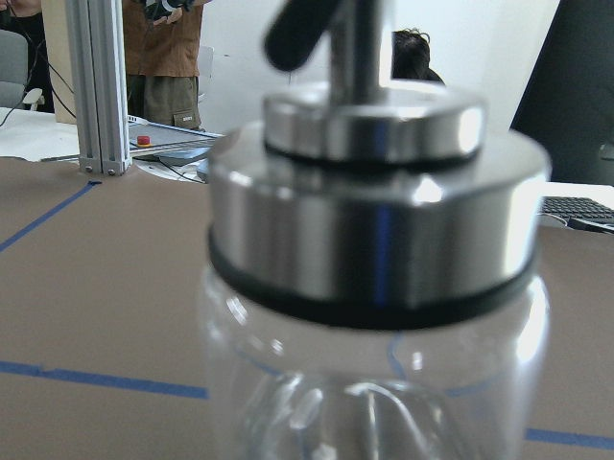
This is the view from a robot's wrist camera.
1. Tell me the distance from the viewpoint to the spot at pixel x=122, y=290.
The spot at pixel x=122, y=290 sits about 406 millimetres away.
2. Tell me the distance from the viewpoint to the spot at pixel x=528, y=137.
The spot at pixel x=528, y=137 sits about 716 millimetres away.
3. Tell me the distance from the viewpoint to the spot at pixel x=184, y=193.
The spot at pixel x=184, y=193 sits about 629 millimetres away.
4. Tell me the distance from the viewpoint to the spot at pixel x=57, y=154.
The spot at pixel x=57, y=154 sits about 1004 millimetres away.
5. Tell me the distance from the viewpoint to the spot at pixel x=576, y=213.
The spot at pixel x=576, y=213 sits about 969 millimetres away.
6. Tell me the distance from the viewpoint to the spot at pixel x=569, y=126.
The spot at pixel x=569, y=126 sits about 717 millimetres away.
